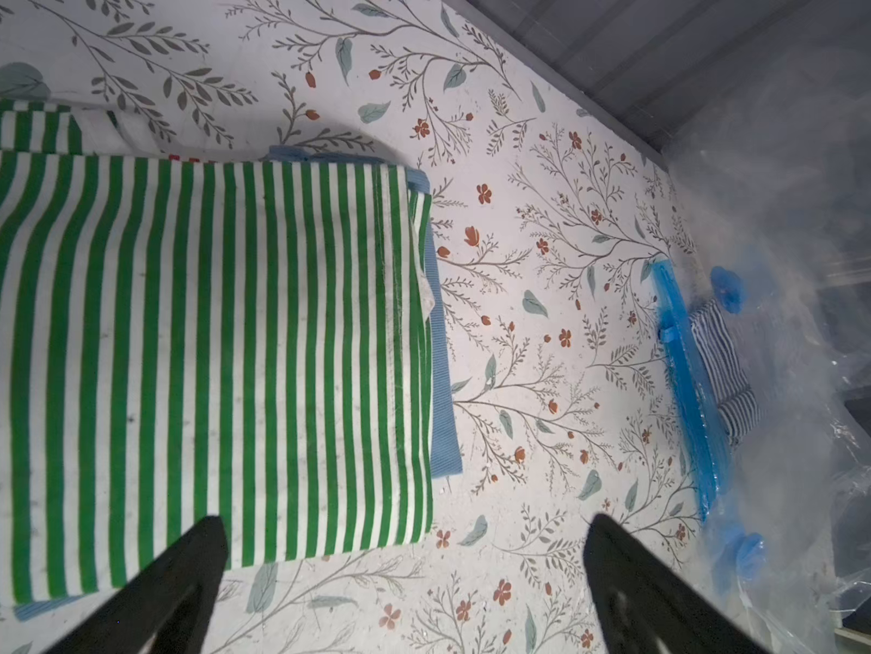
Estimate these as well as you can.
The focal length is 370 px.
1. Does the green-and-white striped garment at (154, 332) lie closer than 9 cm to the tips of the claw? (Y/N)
N
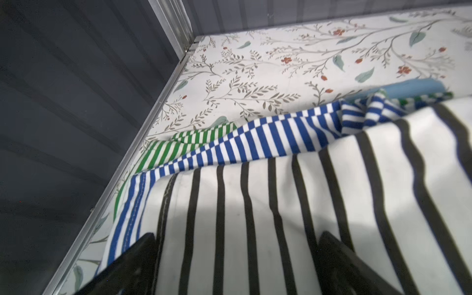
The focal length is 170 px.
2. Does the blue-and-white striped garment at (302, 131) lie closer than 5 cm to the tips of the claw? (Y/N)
N
